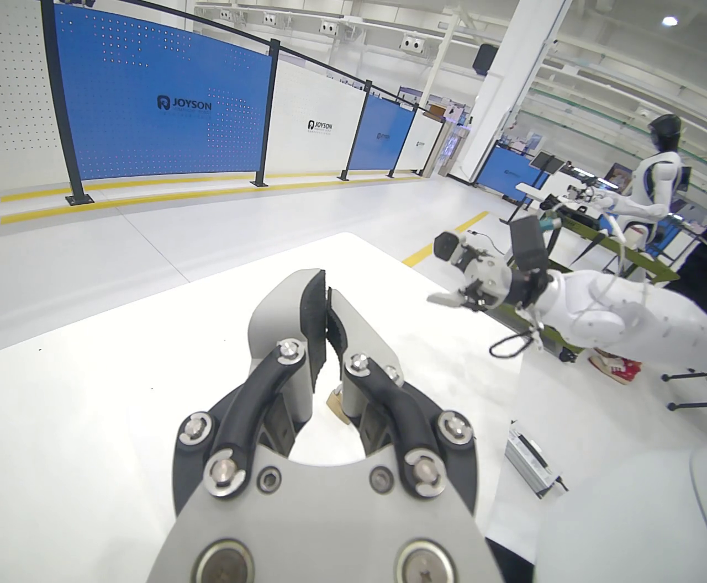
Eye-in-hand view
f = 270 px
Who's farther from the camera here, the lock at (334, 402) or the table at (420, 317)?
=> The table
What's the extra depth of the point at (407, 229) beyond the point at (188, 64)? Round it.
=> 114 centimetres
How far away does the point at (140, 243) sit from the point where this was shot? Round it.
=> 144 centimetres
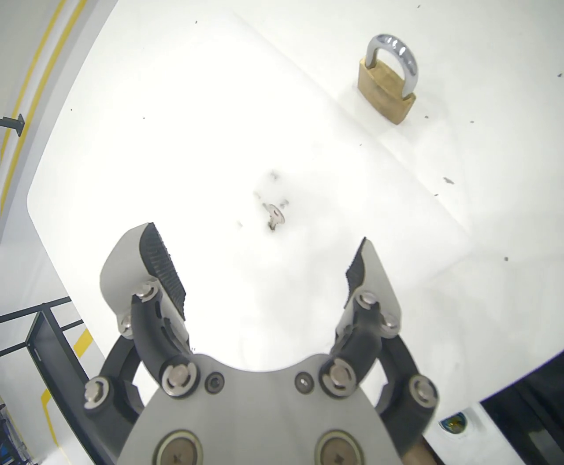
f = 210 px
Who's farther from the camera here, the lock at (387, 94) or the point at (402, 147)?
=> The point at (402, 147)
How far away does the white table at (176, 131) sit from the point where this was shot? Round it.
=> 23 centimetres
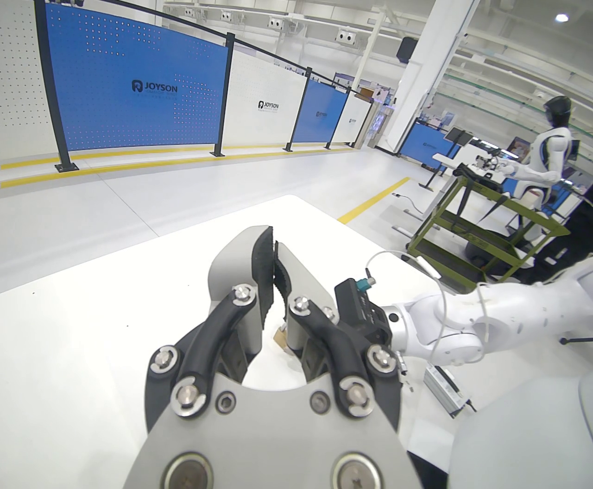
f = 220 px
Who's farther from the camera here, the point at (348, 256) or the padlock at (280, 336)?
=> The point at (348, 256)
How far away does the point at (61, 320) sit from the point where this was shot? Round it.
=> 31 centimetres
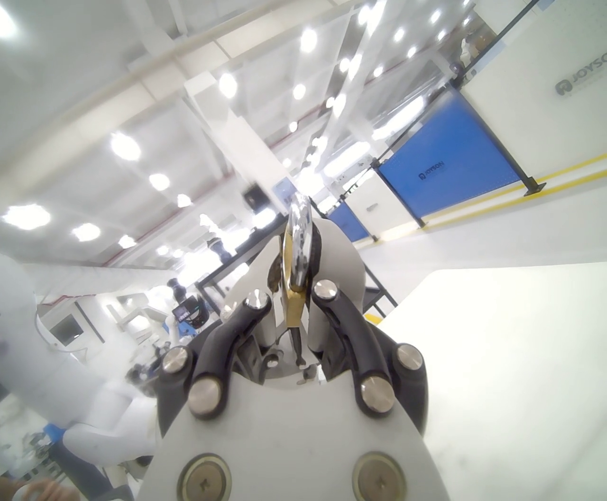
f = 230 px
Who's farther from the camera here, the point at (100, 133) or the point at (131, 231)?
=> The point at (131, 231)
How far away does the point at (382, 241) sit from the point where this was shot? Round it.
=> 419 centimetres
